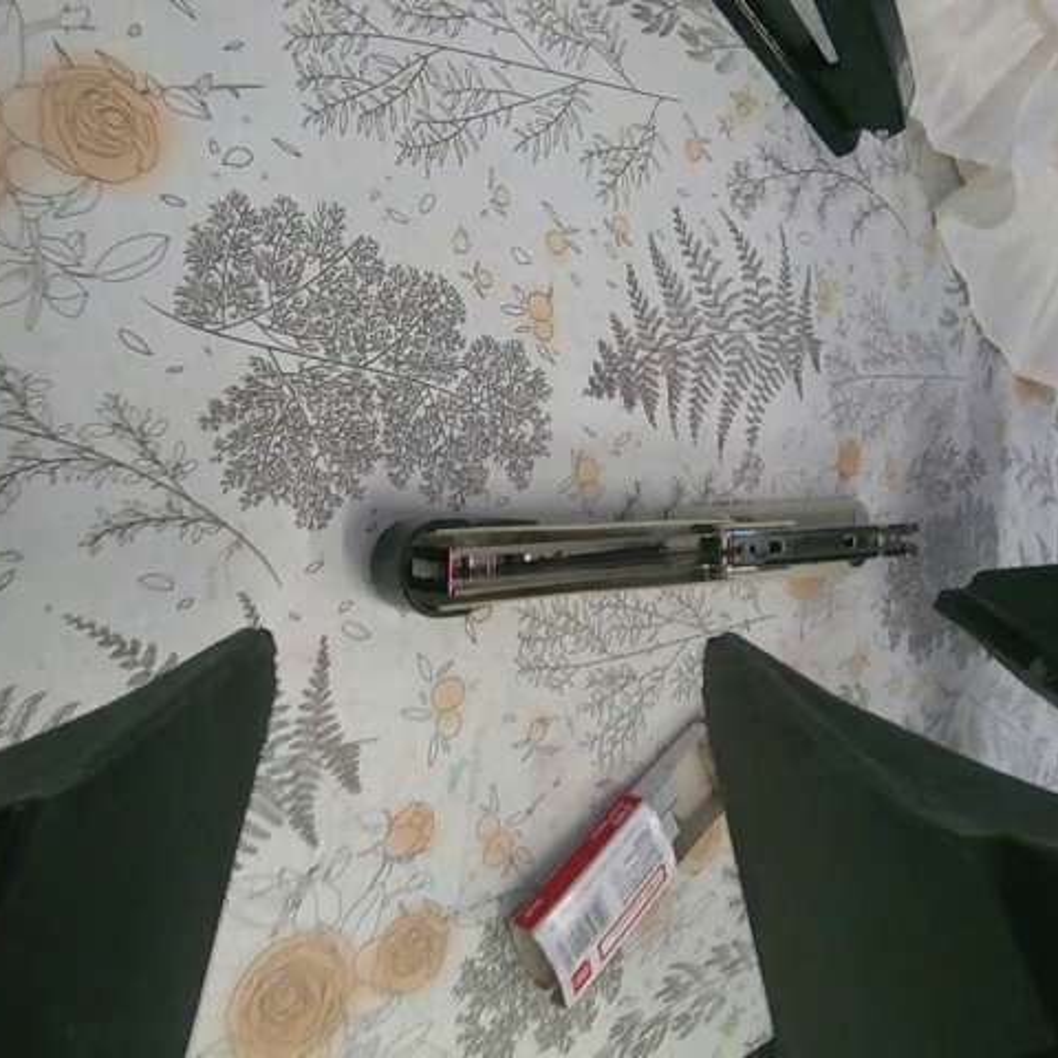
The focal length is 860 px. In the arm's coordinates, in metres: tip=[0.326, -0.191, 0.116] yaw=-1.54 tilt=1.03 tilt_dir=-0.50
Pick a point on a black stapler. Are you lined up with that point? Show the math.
Black stapler: pixel (856, 89)
Spot straight below the gripper: (239, 595)
Error right in the image ≈ 0.265 m
Error up in the image ≈ 0.205 m
Image right, in the arm's axes = (cos(yaw), sin(yaw)) = (cos(-1.54), sin(-1.54)) = (0.031, -1.000)
Image up, in the arm's axes = (-sin(yaw), cos(yaw)) = (1.000, 0.031)
Move = error right × image right + error up × image up = 0.265 × (0.031, -1.000) + 0.205 × (1.000, 0.031) = (0.213, -0.259) m
Target = tip + move = (0.326, -0.191) + (0.213, -0.259) = (0.539, -0.450) m
Length of the move = √(0.213² + (-0.259)²) = 0.335 m
Lined up (within 0.02 m)? 0.335 ≥ 0.02, so no
